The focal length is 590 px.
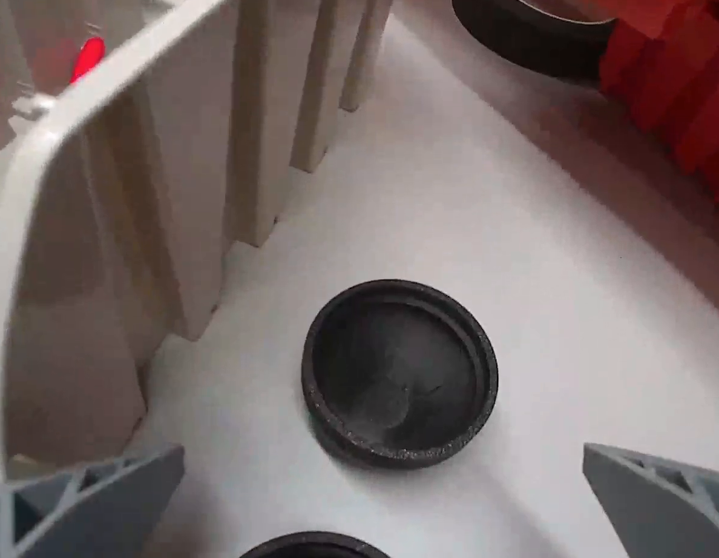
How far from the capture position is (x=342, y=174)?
246 mm

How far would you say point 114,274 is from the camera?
119mm

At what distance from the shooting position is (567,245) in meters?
0.244

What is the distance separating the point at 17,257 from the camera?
79 millimetres

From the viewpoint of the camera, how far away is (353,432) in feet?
0.533

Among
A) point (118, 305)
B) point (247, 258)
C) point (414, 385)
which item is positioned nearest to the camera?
point (118, 305)

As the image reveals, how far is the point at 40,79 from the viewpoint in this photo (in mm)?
231

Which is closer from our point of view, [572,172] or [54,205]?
[54,205]

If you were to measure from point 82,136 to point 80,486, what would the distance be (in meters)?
0.051

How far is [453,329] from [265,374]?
0.063 m

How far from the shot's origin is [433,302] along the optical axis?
179 millimetres

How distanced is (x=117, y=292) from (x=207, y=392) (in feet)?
0.222

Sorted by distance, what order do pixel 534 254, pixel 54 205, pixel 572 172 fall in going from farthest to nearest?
pixel 572 172 → pixel 534 254 → pixel 54 205

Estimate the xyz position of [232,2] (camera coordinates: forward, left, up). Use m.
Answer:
(0.106, 0.024, 0.051)

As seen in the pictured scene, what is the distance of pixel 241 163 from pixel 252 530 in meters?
0.106

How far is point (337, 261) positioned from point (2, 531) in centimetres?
16.0

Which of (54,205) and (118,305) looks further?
(118,305)

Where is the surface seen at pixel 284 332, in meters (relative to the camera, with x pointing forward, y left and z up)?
(0.201, 0.026, -0.018)

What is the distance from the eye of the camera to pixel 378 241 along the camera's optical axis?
22.9 cm

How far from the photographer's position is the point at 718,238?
26.3 cm

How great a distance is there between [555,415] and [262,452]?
100 millimetres

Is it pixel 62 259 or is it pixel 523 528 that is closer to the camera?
pixel 62 259

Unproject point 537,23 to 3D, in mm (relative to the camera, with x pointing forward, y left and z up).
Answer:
(297, -92, 134)
